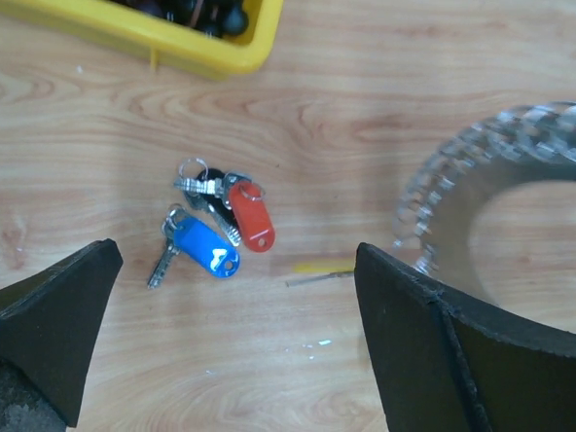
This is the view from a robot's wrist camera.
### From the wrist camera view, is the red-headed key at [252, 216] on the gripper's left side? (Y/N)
N

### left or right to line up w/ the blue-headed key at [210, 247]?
left

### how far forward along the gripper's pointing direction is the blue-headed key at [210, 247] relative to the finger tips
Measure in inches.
~3 inches

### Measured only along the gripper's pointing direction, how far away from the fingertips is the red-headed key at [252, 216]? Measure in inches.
~3 inches

